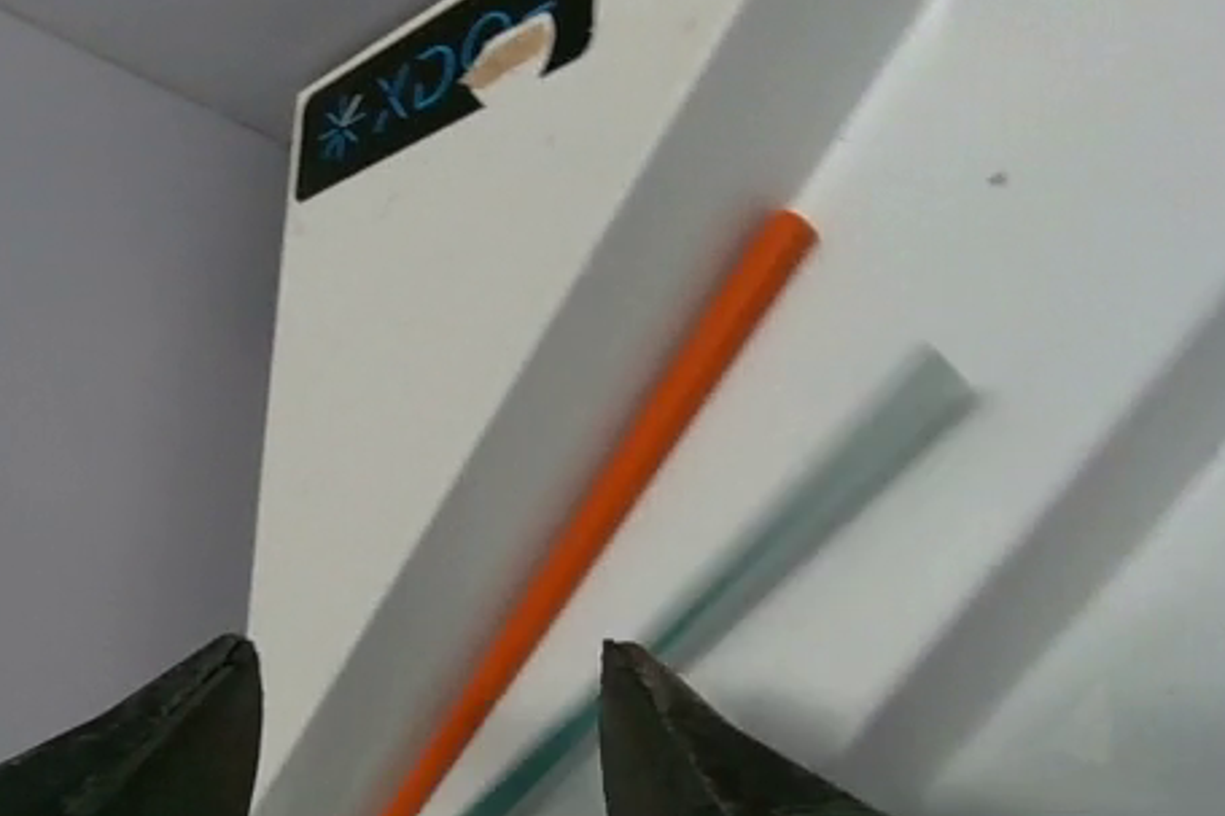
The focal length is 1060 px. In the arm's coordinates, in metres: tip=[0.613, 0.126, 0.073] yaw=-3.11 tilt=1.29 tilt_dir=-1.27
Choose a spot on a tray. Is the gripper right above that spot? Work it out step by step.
Tray: at (1091, 211)
Spot straight below the gripper: (641, 702)
Offset right in the picture ≈ 0.082 m
Offset up in the picture ≈ 0.057 m
Picture right, in the arm's axes = (cos(yaw), sin(yaw)) = (cos(-3.11), sin(-3.11)) = (-1.000, -0.032)
Picture up, in the arm's axes = (-sin(yaw), cos(yaw)) = (0.032, -1.000)
Move = offset right * picture right + offset up * picture up = 0.082 * (-1.000, -0.032) + 0.057 * (0.032, -1.000) = (-0.080, -0.060) m
Goal = tip + move = (0.613, 0.126) + (-0.080, -0.060) = (0.533, 0.066) m
Distance to move = sqrt((-0.080)^2 + (-0.060)^2) = 0.100 m
Lined up (within 0.02 m)? 0.100 >= 0.02, so no
